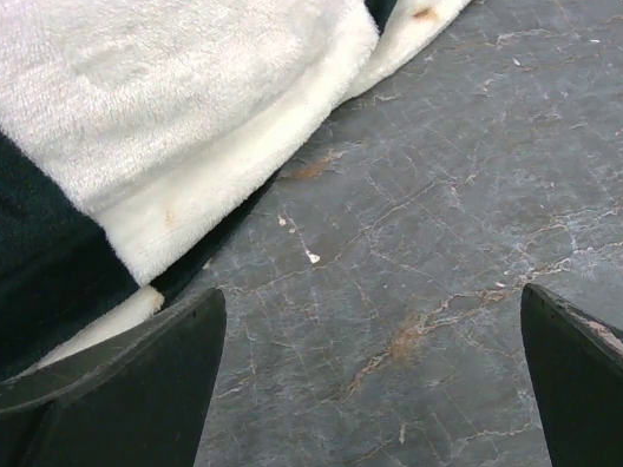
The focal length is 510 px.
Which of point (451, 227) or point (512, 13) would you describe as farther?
point (512, 13)

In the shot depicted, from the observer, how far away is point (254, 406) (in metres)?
0.201

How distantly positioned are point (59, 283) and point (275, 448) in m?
0.099

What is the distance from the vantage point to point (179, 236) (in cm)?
21.5

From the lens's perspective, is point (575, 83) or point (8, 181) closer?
point (8, 181)

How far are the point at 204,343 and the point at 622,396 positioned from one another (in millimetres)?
97

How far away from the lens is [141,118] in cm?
18.1

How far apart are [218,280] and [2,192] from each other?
0.287ft

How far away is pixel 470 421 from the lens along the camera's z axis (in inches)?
7.52

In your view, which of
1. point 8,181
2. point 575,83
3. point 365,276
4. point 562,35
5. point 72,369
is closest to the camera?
point 72,369

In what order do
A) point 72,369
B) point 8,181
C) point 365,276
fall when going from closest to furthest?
1. point 72,369
2. point 8,181
3. point 365,276

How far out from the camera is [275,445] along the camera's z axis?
19.3 cm

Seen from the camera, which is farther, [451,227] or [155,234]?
[451,227]

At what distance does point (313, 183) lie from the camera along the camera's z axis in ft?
0.836

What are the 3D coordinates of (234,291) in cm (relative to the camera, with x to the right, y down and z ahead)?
(-3.2, 2.5, 22.6)

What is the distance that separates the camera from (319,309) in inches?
8.65

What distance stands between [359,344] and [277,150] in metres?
0.092

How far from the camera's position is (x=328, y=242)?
23.6cm

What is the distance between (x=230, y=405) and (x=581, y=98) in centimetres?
24.7

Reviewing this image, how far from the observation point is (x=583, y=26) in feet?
1.014

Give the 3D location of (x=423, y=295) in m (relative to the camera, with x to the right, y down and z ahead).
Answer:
(0.049, 0.027, 0.220)

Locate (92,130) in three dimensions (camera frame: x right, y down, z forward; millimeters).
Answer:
(-69, -33, 174)

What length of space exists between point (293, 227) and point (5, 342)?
4.63 inches
